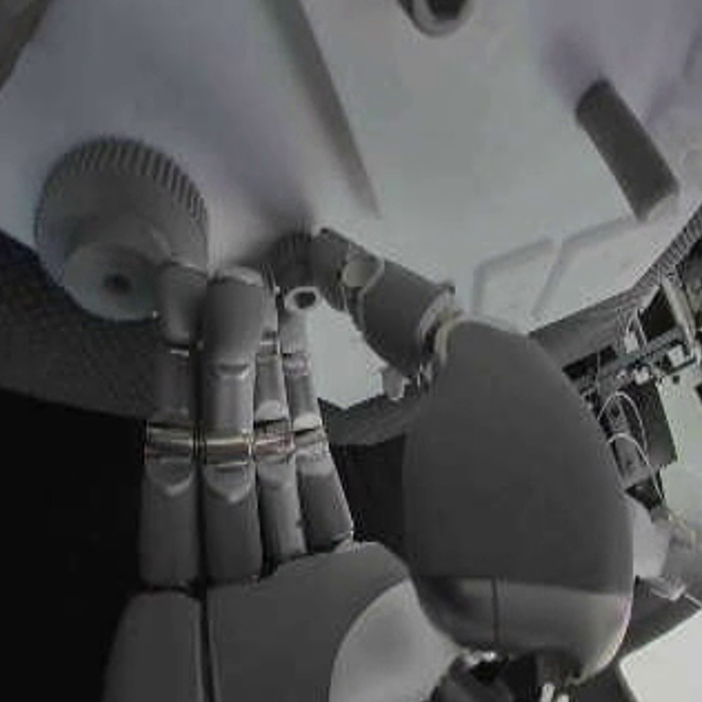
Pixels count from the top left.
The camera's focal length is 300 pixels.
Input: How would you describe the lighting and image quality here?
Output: The picture is dim, nearly colourless and a little soft.
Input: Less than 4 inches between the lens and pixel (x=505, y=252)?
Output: No
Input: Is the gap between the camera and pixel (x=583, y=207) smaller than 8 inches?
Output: Yes
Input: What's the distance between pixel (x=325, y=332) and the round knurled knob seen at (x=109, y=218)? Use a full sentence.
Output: Measured point to point, pixel (x=325, y=332) and the round knurled knob seen at (x=109, y=218) are 5.4 inches apart.
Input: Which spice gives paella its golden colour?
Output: Saffron
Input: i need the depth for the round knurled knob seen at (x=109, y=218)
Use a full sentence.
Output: The distance between the lens and the round knurled knob seen at (x=109, y=218) is 2.5 inches.
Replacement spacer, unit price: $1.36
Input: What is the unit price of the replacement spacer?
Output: The replacement spacer costs $1.36 per unit.
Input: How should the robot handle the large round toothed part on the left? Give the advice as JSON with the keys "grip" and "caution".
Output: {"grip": "hold it evenly around its outer rim", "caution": "keep it level and do not force it sideways"}
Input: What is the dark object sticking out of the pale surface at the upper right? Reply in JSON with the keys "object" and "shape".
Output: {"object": "peg", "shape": "short cylinder"}
